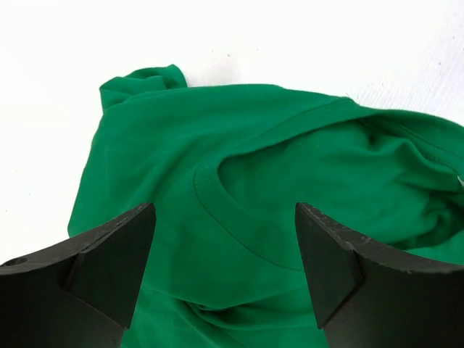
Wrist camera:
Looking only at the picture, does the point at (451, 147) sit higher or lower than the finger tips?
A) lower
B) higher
B) higher
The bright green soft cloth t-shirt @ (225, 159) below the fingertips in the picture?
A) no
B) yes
A) no
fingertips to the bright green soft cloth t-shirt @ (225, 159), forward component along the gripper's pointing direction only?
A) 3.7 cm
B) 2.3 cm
A) 3.7 cm
